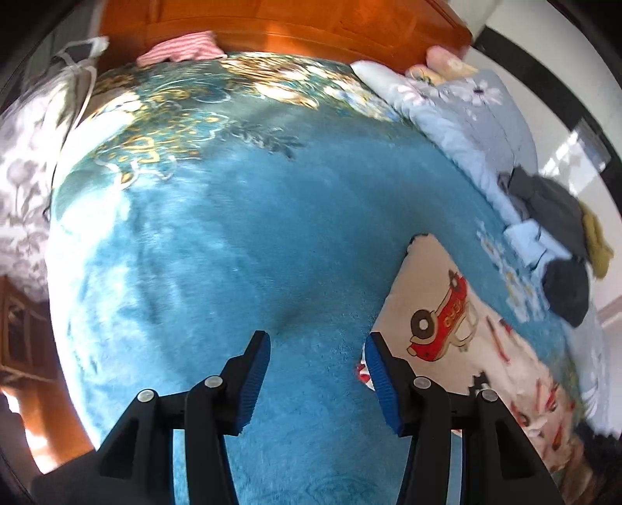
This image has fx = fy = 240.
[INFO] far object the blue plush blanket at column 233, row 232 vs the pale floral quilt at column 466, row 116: The pale floral quilt
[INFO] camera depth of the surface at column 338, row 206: 21.0 cm
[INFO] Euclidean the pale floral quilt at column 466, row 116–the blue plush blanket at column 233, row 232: 83.5 cm
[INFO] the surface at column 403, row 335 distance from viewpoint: 14.4 cm
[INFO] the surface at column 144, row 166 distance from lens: 15.7 cm
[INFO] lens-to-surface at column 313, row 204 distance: 20.0 cm
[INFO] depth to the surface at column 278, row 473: 9.7 cm
